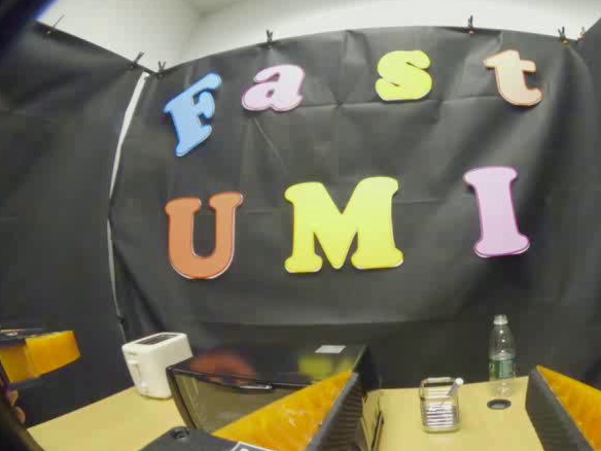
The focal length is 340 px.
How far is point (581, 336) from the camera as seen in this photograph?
2.055 ft

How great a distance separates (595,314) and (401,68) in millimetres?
1148

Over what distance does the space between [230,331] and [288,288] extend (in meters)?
0.26

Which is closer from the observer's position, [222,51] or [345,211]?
[345,211]

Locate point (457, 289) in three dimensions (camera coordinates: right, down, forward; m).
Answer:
(0.422, 0.203, 0.814)

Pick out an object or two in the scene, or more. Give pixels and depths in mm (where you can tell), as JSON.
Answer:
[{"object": "wire holder", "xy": [438, 405]}, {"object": "water bottle", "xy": [502, 354]}, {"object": "oven", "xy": [262, 388], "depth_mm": 429}]

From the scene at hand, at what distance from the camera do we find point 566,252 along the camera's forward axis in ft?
2.33

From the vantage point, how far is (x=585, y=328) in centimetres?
62.6

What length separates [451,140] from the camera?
0.92 m

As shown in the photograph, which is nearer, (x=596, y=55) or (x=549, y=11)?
(x=596, y=55)

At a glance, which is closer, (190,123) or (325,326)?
(325,326)

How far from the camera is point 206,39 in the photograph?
1538 millimetres

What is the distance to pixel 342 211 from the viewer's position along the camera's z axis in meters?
0.98

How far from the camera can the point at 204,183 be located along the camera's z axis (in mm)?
1157

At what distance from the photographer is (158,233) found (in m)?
1.18

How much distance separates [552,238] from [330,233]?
663 mm

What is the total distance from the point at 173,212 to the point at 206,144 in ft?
0.97

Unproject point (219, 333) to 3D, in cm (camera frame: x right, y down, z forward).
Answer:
(-29.1, 37.4, 101.8)
